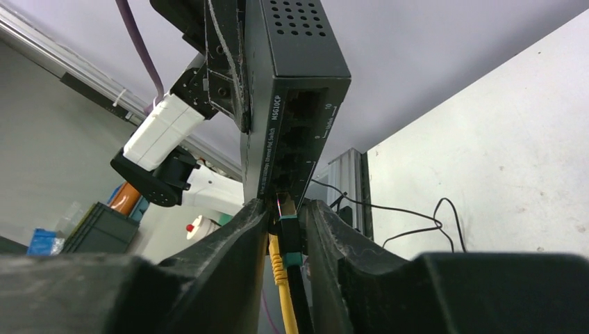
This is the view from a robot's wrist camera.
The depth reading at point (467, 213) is 17.9 inches.
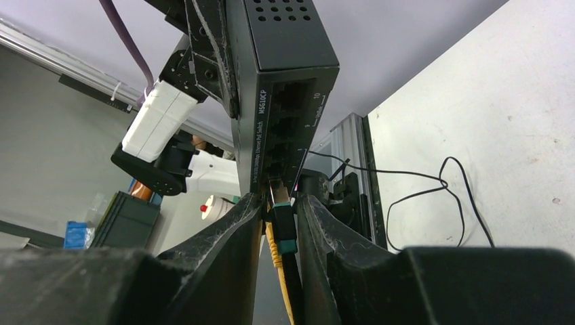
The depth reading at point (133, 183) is 101.5 inches.
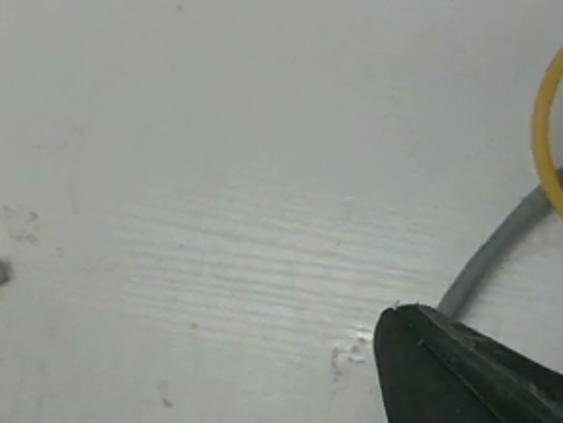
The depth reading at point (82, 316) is 15.8 inches.
